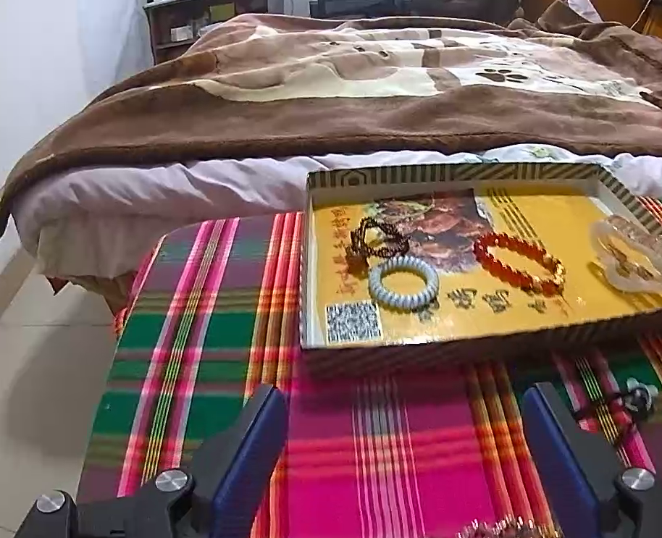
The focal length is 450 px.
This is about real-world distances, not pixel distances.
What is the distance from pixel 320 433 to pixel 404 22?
183.3 cm

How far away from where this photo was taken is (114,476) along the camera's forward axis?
0.23 m

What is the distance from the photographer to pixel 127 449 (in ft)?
0.82

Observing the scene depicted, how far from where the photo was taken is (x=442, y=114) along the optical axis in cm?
77.2

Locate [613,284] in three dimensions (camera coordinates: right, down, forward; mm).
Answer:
(234, 13, 319)

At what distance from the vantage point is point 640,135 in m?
0.73

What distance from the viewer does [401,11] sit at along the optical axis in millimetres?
2173

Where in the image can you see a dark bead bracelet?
[373, 238]

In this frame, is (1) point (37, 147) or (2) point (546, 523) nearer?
(2) point (546, 523)

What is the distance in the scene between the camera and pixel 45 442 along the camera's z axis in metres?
0.81

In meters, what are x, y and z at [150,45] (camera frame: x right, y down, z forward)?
(-1.076, -1.248, 2.160)

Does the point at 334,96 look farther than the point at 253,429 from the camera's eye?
Yes

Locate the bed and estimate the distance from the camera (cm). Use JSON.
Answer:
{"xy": [383, 93], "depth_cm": 87.9}

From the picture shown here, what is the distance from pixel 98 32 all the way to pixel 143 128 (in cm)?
148.0

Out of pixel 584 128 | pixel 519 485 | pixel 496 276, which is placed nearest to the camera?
pixel 519 485

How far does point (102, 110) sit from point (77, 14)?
1274 millimetres

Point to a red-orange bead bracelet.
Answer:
(518, 261)

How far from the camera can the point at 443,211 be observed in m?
0.42

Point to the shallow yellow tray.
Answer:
(558,313)

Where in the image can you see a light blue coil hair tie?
[403,281]

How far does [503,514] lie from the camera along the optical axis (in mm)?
199

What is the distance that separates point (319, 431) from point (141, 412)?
0.407 ft

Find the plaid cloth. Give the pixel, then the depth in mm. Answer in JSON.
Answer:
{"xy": [383, 462], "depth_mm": 235}
